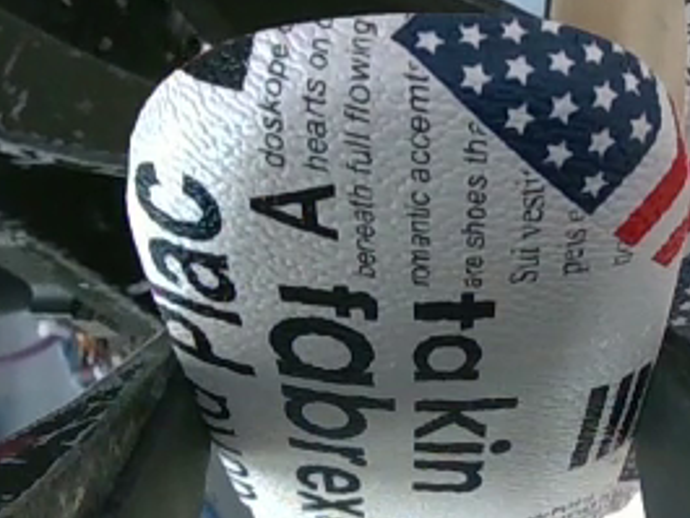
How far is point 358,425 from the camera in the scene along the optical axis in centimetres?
12.2

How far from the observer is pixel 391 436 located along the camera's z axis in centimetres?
12.4

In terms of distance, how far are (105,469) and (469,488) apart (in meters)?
0.051

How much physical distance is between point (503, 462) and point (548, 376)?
0.062 feet

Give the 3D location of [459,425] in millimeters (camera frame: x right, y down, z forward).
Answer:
(14, 20, 121)

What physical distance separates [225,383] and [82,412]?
17 mm

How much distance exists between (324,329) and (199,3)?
0.385ft

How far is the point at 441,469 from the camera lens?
12.9 centimetres

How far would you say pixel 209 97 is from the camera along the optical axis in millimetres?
94

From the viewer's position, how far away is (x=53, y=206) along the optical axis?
0.179 meters

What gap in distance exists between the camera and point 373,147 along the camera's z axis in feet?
0.301

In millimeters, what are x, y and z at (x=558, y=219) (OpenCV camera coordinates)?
(20, -4, 96)

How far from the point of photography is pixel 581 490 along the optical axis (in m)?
0.137

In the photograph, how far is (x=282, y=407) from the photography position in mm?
122

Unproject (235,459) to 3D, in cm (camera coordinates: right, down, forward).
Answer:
(-1.4, 2.6, 13.6)

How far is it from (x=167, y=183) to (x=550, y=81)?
0.121 ft

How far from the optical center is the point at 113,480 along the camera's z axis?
4.07 inches

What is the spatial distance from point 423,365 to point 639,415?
0.124 feet
